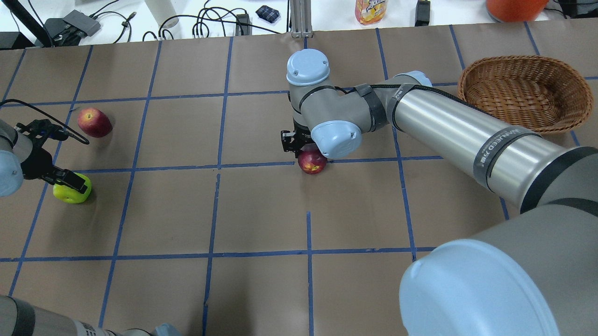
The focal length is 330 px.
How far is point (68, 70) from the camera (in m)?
1.078
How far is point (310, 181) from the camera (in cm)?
86.3
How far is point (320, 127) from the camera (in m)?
0.538
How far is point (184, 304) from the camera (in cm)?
75.2
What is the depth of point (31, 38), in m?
1.224
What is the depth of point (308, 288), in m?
0.751
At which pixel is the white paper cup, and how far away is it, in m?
(162, 10), 1.167 m
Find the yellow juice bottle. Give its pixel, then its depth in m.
(367, 12), 1.146 m
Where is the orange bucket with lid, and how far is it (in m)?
(505, 10), 1.105 m
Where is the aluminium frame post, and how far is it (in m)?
(301, 25), 1.026 m
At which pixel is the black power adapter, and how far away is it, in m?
(422, 17), 1.154 m
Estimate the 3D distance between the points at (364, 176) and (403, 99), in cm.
37.7
